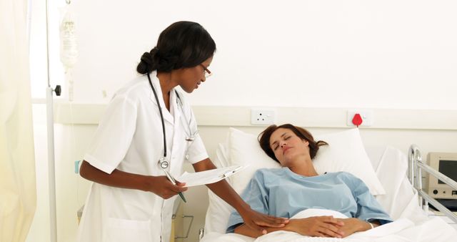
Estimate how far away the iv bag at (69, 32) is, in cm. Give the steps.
Edges: (67, 3), (69, 67)
Actual size ≈ 31.0 cm
Size in the image = √((69 − 67)² + (67 − 3)²) = 64 px
Focal length ≈ 490 px
Distance = focal length × actual size / size in the image = 490 × 31.0 / 64 = 237.3 cm
